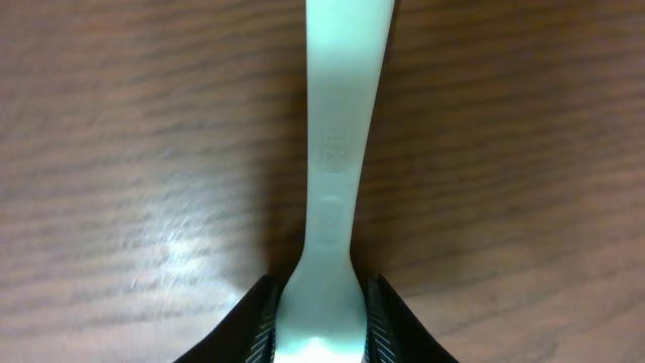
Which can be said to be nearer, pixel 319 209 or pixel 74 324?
pixel 319 209

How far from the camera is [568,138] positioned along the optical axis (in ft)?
0.29

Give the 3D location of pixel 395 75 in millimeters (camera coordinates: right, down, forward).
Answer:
(19, -27, 83)

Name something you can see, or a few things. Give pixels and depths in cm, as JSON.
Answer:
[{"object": "white plastic utensil", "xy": [338, 151], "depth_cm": 7.5}]

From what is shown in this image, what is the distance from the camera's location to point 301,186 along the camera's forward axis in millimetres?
90

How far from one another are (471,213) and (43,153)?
0.12 meters

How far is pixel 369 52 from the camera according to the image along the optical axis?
70 millimetres

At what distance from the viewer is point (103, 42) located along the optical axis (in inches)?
3.17

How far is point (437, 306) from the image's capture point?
0.327 feet

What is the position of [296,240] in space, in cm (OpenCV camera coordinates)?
(-0.7, 1.7, 9.4)

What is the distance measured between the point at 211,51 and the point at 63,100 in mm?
41

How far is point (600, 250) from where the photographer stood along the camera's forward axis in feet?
0.32

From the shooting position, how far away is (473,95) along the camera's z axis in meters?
0.09

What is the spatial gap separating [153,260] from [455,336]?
9.5 cm

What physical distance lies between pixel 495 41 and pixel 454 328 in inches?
3.29

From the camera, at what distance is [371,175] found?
0.294ft

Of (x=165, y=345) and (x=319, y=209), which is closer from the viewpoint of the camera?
(x=319, y=209)

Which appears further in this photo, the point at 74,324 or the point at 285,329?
the point at 74,324
